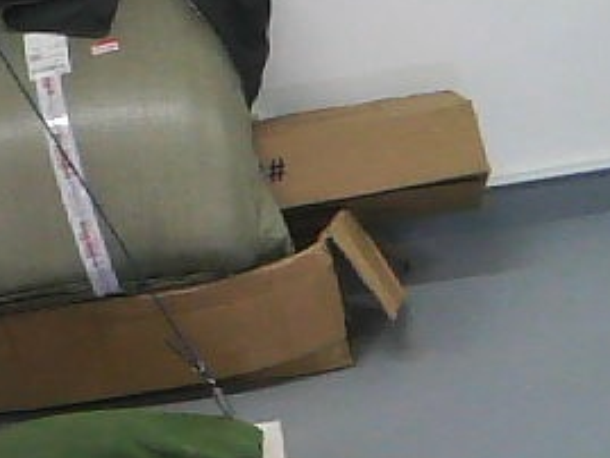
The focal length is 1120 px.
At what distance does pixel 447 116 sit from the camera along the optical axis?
2.194 metres

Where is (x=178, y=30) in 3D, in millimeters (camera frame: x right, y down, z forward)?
(-225, -350, 2005)

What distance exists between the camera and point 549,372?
1935mm

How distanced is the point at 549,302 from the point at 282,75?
2.440 ft

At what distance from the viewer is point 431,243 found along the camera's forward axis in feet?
8.347

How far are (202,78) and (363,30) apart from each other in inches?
21.39

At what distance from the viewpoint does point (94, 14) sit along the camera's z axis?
78.78 inches

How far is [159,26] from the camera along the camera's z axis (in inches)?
78.61

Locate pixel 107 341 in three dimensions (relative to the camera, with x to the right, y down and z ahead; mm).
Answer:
(-347, 198, 1956)

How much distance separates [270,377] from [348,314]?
0.877 feet

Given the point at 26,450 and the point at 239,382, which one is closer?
the point at 26,450

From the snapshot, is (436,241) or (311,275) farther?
(436,241)

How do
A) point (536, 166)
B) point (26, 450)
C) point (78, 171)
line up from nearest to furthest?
point (26, 450), point (78, 171), point (536, 166)

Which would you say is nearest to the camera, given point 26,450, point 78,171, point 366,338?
point 26,450

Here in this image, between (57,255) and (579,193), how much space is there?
124.5 cm

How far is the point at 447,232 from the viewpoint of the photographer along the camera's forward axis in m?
2.573

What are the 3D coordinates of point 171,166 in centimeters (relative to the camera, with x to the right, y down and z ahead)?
(-22.5, -10.4, 188.5)

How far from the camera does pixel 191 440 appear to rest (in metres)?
1.541

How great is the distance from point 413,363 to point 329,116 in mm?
578

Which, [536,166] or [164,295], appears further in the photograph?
[536,166]

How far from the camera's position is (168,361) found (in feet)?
6.515

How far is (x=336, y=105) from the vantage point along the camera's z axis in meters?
2.451

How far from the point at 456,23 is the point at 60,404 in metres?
1.137
